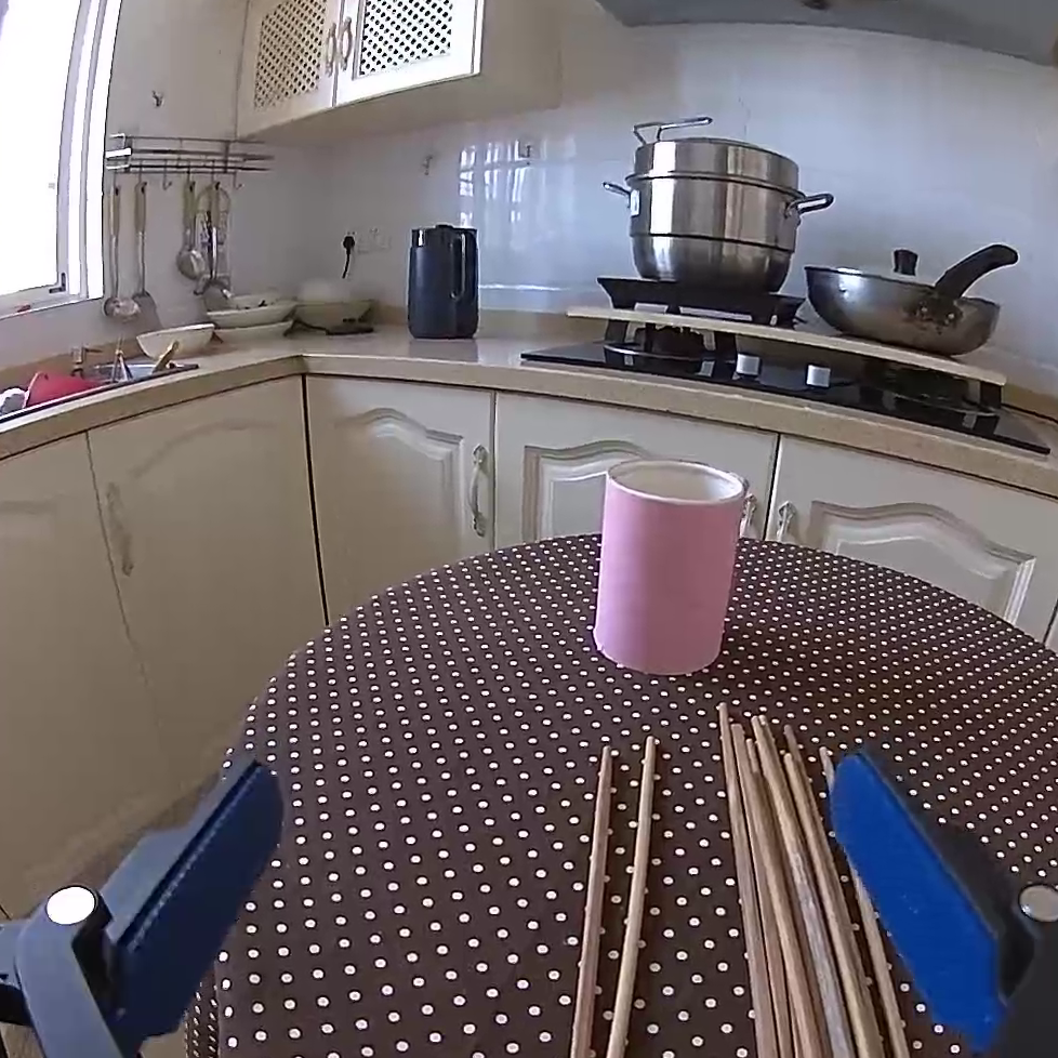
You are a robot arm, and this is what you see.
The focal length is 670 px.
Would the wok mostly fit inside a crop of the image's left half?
no
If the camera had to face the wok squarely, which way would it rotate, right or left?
right
